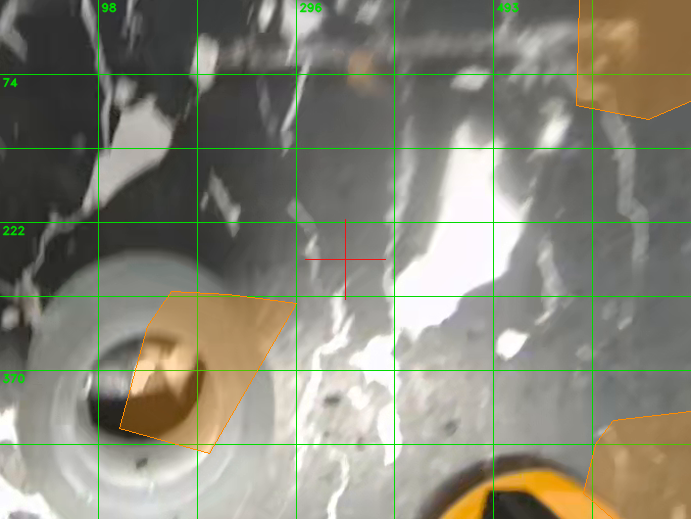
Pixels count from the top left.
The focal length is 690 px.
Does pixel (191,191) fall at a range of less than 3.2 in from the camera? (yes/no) no
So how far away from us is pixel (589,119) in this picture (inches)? Its depth is about 6.4 in.
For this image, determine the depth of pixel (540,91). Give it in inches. Looks like 6.2 in.
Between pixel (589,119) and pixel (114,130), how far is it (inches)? Around 4.0 in.
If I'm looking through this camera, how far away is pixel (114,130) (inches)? Estimated at 4.9 in.
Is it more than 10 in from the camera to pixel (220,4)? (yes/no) no
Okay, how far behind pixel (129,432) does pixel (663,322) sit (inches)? 1.7 in farther.
